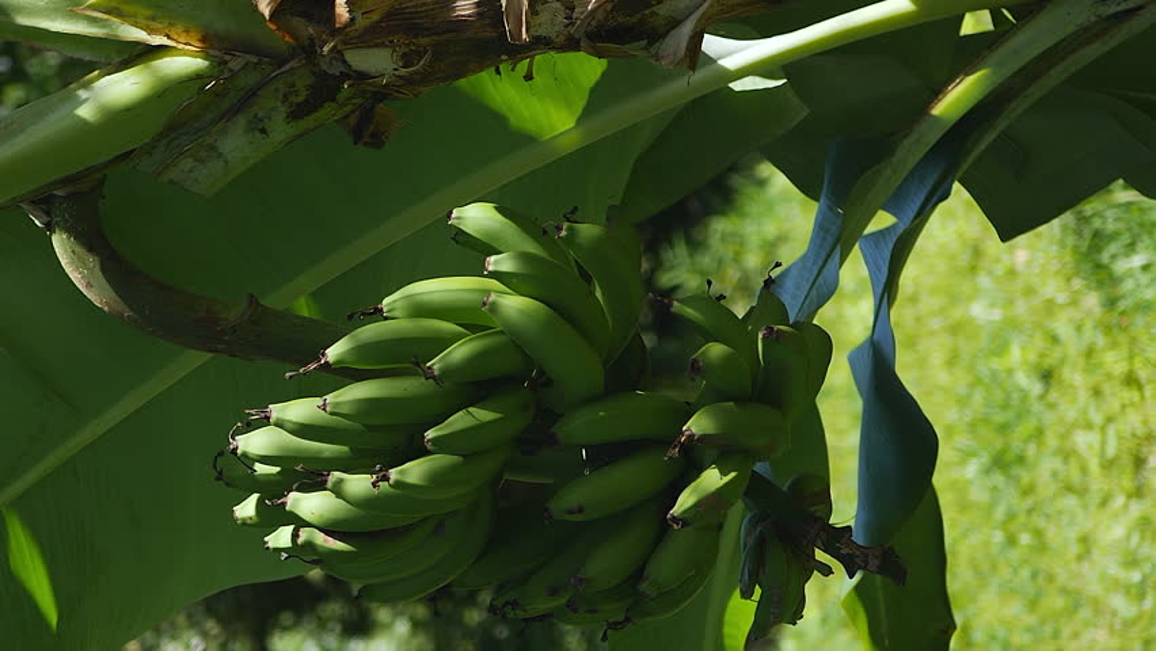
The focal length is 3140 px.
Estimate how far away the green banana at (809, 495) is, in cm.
274.0
